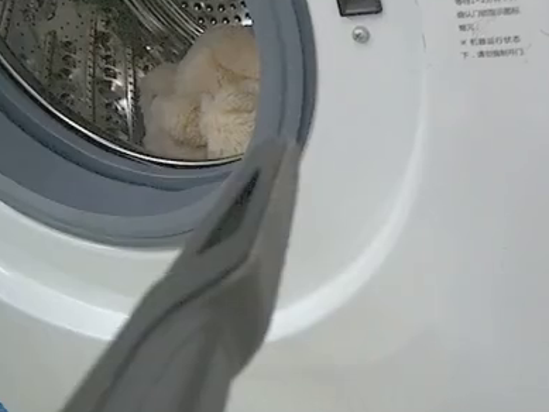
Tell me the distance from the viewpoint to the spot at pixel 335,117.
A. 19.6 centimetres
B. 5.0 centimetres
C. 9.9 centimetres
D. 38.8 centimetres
D
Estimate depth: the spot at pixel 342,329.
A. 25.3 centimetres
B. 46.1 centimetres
B
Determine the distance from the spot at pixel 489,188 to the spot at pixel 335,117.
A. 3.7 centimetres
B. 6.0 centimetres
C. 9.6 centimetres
C
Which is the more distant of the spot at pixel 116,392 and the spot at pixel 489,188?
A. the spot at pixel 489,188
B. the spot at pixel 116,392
A
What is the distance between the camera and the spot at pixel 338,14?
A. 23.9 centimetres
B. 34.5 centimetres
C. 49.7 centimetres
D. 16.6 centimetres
B
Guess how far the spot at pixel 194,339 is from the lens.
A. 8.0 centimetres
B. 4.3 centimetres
A
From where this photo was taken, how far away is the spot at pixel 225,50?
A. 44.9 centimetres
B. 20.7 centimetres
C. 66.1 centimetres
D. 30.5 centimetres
C
